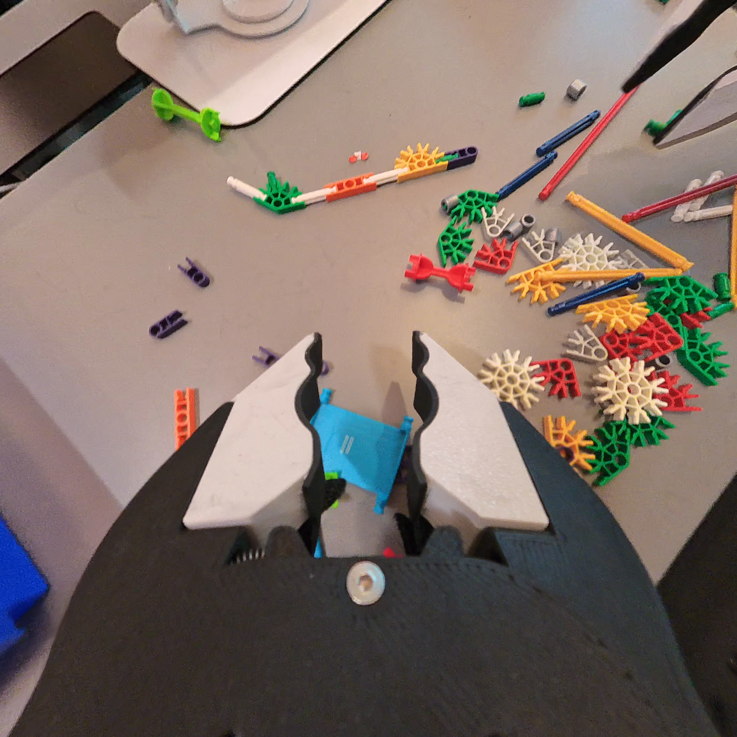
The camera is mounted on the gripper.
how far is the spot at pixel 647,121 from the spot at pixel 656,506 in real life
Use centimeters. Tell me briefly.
The distance is about 26.9 cm.
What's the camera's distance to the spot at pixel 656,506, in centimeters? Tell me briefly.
17.2 cm from the camera.
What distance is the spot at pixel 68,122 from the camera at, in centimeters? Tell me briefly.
I'd say 25.6 cm.
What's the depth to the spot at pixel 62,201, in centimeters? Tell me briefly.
It's 23.9 cm away.
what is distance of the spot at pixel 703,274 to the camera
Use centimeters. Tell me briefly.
The camera is 20.0 cm from the spot at pixel 703,274.
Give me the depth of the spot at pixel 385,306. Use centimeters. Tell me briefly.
The camera is 20.8 cm from the spot at pixel 385,306.
